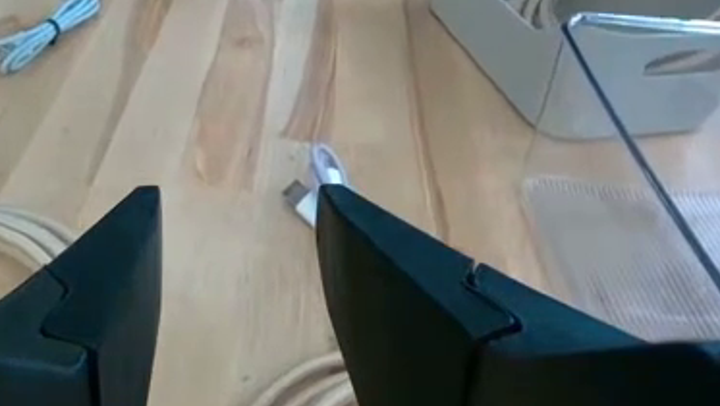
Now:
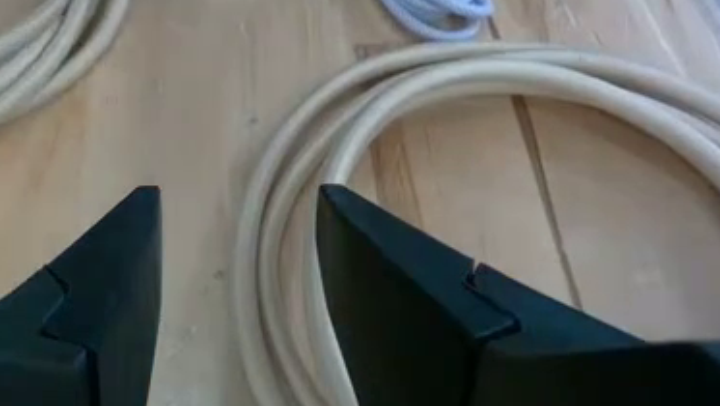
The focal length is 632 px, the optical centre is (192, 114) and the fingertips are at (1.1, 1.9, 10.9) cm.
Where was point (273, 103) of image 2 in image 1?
[264, 368]
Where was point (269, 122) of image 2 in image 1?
[259, 382]
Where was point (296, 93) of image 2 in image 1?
[283, 363]
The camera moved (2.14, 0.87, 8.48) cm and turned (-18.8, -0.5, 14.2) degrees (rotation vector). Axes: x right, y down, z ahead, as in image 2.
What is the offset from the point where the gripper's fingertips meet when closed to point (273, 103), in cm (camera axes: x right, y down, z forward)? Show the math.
Match in image 1: (264, 368)
Lens distortion: small, but the parallax is too slight for a reliable depth
Depth by eye ≈ 19.7 cm
Right of the camera = (x − centre x) × depth ÷ focal length = (273 − 192) × 19.7 ÷ 632 = 2.5 cm
Down from the camera = (y − centre y) × depth ÷ focal length = (103 − 114) × 19.7 ÷ 632 = -0.3 cm
From the fingertips = (right, down, depth) − fingertips = (2.5, -0.3, 19.7) − (1.1, 1.9, 10.9) = (1.4, -2.2, 8.8) cm
Between the fingers? no
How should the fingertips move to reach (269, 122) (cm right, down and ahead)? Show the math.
Match in image 1: (259, 382)
Lens distortion: small
With the camera's turn undone = (259, 382) rotated by (18.8, 0.5, -14.2) degrees = (294, 139)
Disparity in x = 294 − 269 = 25 px
Pixels from centre = 294 − 192 = 102 px
Depth = (focal length × move right − pixels from centre × move ahead) ÷ disparity = (632 × 2.14 − 102 × 8.48) ÷ 25 = (1352.48 − 864.96) ÷ 25 = 487.52 ÷ 25 = 19.5 cm
Right of the camera = (x − centre x) × depth ÷ focal length = (269 − 192) × 19.5 ÷ 632 = 2.4 cm
Down from the camera = (y − centre y) × depth ÷ focal length = (122 − 114) × 19.5 ÷ 632 = 0.2 cm
From the fingertips = (right, down, depth) − fingertips = (2.4, 0.2, 19.5) − (1.1, 1.9, 10.9) = (1.3, -1.7, 8.6) cm
Between the fingers? no
